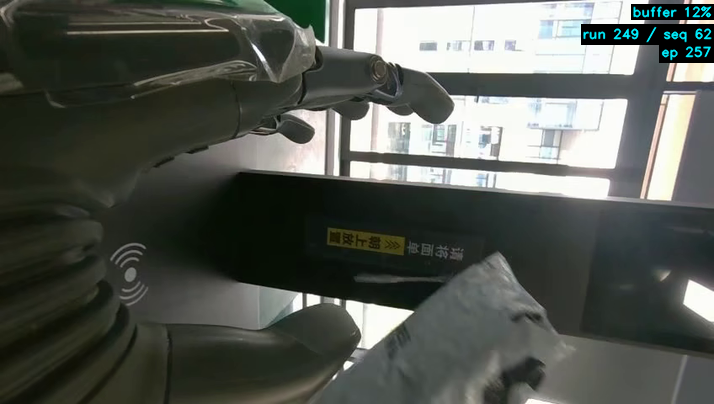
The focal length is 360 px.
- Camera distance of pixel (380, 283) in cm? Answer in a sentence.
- The depth is 45.5 cm.
